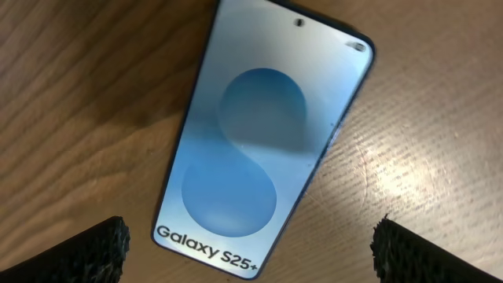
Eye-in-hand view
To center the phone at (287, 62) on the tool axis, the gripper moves 17 mm right and 53 mm up.
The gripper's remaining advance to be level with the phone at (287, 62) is 53 mm.
